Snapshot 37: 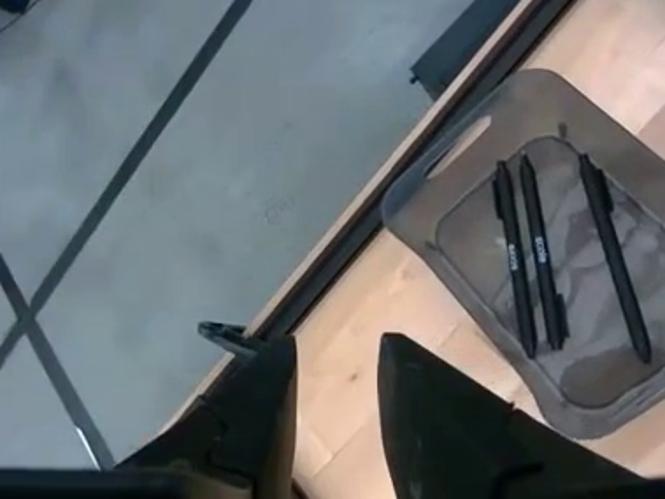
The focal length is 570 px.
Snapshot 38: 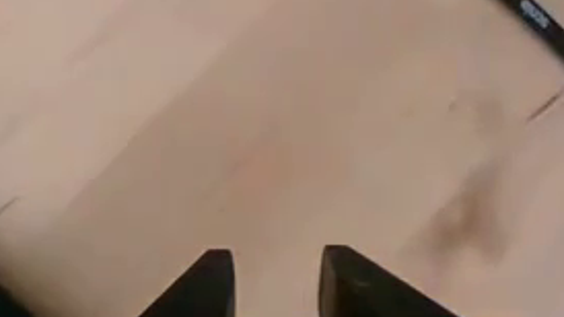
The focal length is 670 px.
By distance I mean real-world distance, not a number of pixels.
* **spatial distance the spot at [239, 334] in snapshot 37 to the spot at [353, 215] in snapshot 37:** 0.15 metres.
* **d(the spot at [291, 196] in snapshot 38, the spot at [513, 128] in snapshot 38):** 0.13 metres.
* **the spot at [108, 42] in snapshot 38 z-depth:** 0.32 metres.
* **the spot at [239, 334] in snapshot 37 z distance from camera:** 0.50 metres.
